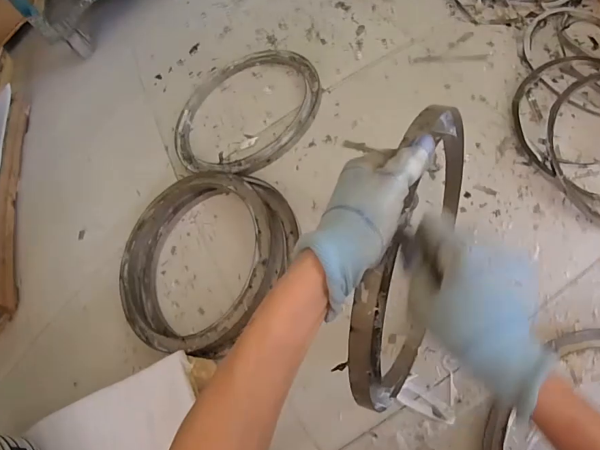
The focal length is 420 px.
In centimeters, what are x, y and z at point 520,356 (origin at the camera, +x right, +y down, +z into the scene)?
(14.5, 8.6, 24.0)

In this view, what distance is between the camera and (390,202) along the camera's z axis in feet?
0.93

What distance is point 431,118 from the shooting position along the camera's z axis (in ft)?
1.17

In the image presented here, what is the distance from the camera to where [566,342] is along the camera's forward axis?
50.9 cm

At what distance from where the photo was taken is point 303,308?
27.6cm

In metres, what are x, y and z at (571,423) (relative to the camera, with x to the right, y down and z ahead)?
(0.170, 0.127, 0.205)

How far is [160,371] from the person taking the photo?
2.008ft

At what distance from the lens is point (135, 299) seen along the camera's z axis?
0.81 m

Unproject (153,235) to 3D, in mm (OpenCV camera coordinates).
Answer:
(-318, 14, 864)

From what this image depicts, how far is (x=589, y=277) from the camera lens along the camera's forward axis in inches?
21.02

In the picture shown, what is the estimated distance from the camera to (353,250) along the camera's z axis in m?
0.28

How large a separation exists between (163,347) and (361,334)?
538 millimetres

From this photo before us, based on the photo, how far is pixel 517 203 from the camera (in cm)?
62.3
